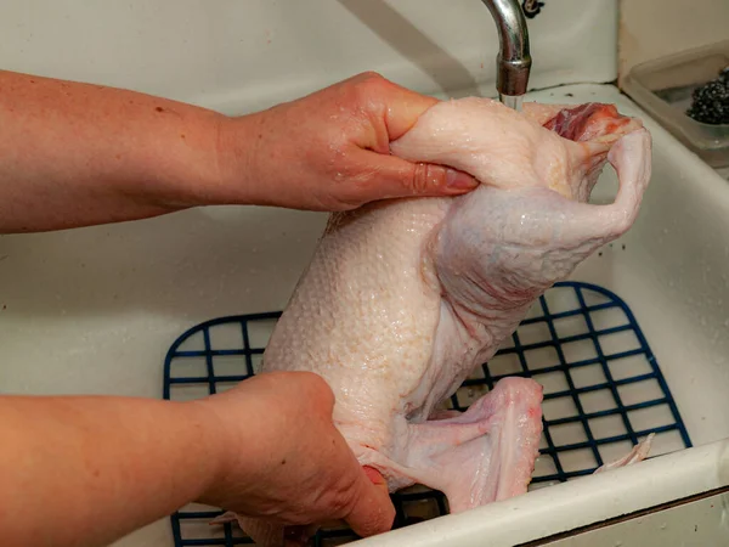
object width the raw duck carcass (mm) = 185
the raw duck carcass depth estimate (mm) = 905
